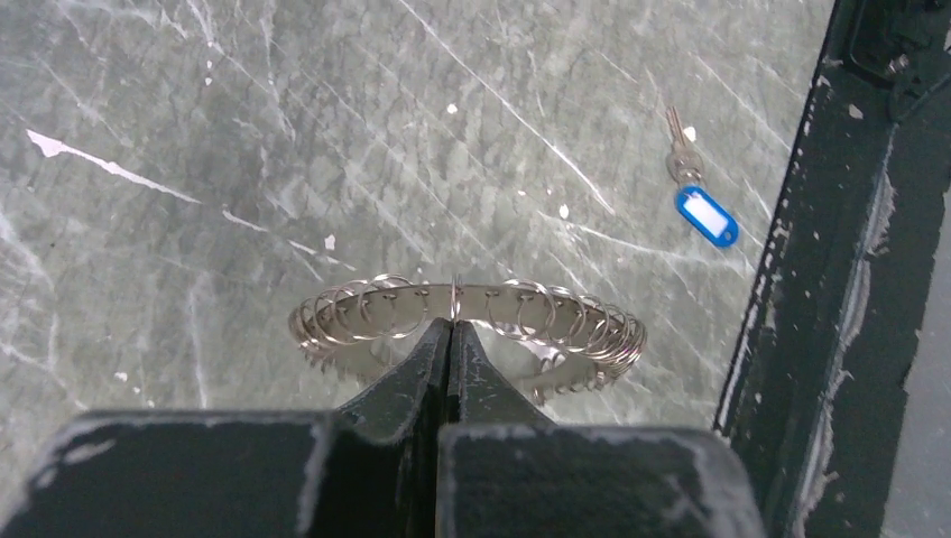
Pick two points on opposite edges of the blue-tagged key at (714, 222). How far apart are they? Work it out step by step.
Real span ≈ 4.9 cm
Opposite edges: (680, 191), (734, 241)
Span in the image = √((734 − 680)² + (241 − 191)²) = 74 px
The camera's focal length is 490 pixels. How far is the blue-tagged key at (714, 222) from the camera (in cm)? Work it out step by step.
Distance = focal length × real span / span in the image = 490 × 4.9 / 74 = 32.4 cm
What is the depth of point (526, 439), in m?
0.03
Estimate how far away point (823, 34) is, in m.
0.35
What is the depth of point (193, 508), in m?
0.03
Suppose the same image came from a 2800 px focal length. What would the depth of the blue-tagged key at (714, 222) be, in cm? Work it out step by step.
Distance = focal length × real span / span in the image = 2800 × 4.9 / 74 = 185.4 cm
